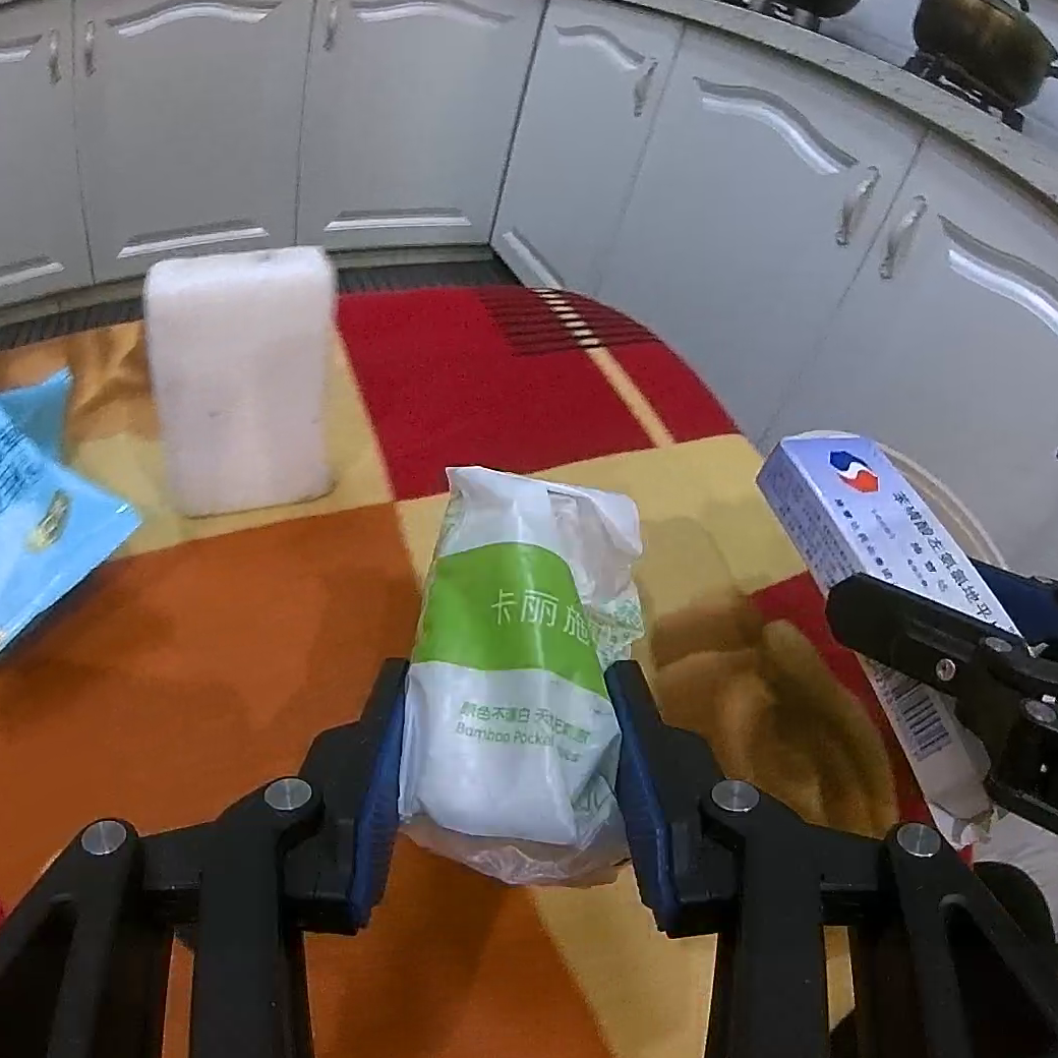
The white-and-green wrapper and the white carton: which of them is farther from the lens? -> That's the white carton.
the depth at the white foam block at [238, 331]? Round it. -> Somewhere near 6 in.
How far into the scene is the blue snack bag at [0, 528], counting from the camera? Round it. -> 6 in or so.
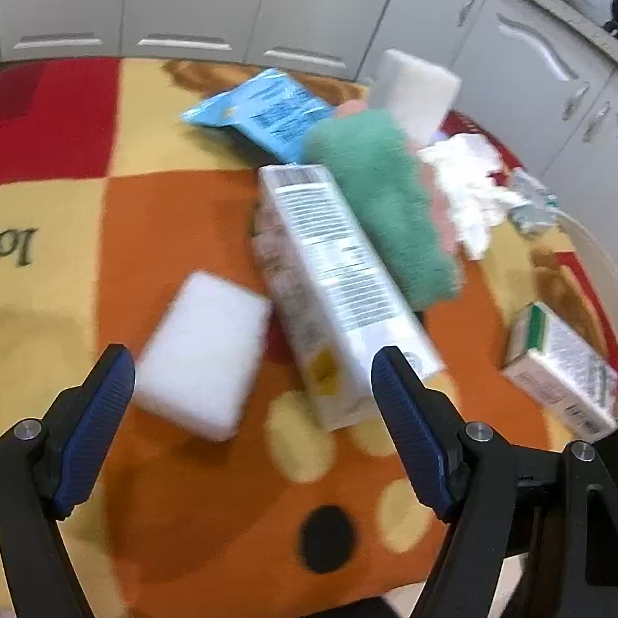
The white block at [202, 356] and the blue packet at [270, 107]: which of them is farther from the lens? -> That's the blue packet.
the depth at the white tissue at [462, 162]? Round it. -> Somewhere near 9 in.
